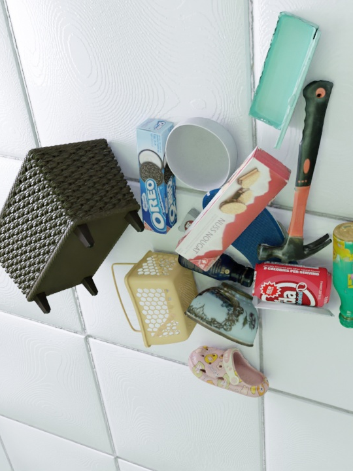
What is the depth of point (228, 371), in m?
1.320
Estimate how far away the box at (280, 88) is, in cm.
95.2
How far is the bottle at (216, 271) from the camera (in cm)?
122.9
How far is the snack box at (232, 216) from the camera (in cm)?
105.4
